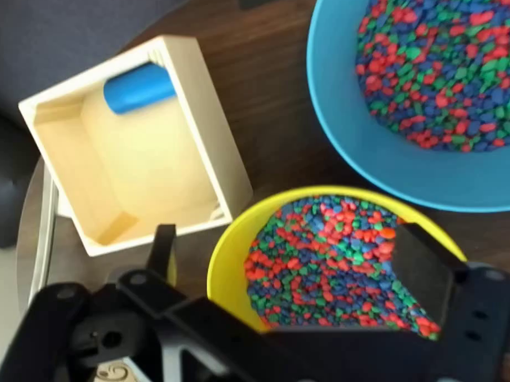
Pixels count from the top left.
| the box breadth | 14.4 cm. |
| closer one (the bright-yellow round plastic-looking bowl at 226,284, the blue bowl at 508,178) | The blue bowl. |
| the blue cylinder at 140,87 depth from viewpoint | 30.8 cm. |
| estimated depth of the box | 35.8 cm. |
